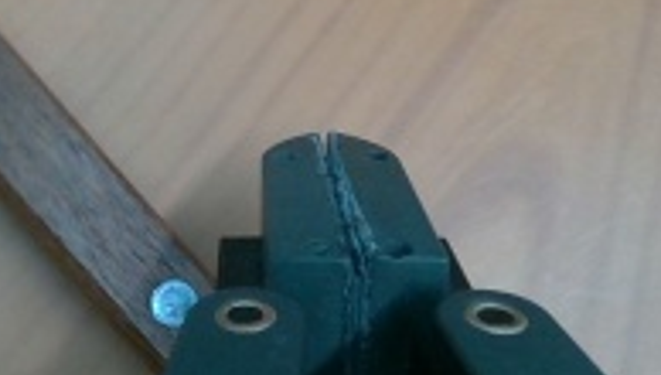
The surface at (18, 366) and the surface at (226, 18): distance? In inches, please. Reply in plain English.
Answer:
~2.7 inches
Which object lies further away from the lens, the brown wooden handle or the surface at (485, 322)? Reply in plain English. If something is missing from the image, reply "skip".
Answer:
The brown wooden handle is further.
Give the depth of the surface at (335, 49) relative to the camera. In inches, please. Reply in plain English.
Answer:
Close to 5.3 inches.
